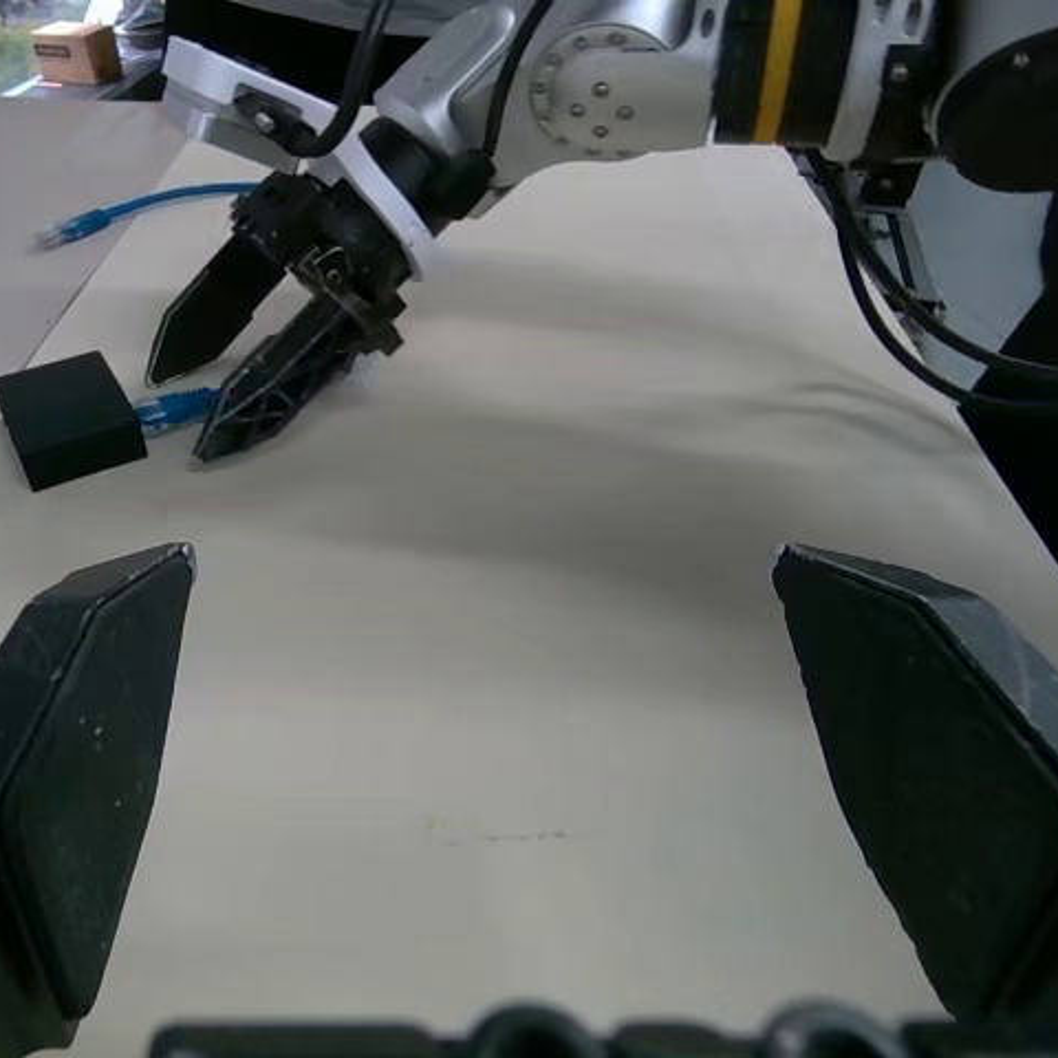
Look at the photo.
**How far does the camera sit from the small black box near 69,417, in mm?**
319 mm

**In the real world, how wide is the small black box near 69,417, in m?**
0.042 m

